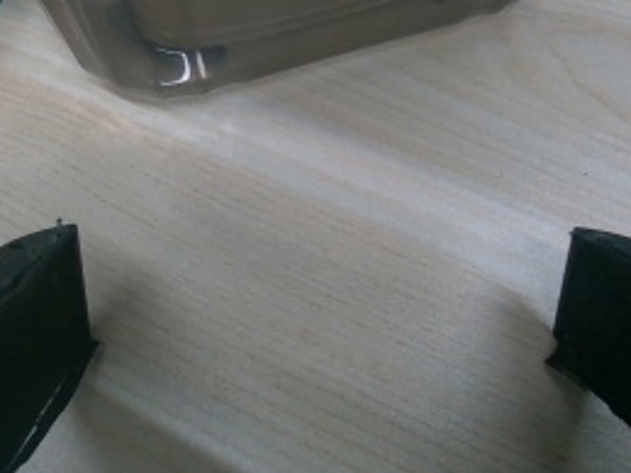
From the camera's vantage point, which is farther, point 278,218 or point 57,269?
point 278,218

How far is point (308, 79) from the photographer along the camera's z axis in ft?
0.41

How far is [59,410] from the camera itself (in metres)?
0.09

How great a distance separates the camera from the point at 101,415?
0.09 m

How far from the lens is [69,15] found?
9.7 cm

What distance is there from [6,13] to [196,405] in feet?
0.37

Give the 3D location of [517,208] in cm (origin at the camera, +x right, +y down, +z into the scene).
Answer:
(4.2, -0.6, 11.5)

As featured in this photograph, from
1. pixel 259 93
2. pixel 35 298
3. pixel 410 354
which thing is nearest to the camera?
pixel 35 298

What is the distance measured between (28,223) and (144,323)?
1.34 inches

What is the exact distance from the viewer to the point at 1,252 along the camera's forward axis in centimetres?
6.8

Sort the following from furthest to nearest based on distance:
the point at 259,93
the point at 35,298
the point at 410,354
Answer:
the point at 259,93, the point at 410,354, the point at 35,298

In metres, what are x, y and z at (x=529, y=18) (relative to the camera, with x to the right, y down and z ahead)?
(0.055, -0.057, 0.140)

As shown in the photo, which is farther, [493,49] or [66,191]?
[493,49]

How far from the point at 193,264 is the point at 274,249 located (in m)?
0.02

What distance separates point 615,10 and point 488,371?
4.16 inches

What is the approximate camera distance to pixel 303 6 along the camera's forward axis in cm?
11.5

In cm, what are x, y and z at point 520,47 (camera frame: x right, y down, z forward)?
(5.1, -4.7, 13.5)

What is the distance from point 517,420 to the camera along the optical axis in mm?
96

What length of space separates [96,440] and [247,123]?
72mm

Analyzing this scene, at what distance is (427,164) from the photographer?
0.387 feet

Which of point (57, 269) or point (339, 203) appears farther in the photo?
point (339, 203)

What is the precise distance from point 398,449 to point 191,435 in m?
0.04

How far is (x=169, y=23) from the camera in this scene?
104mm
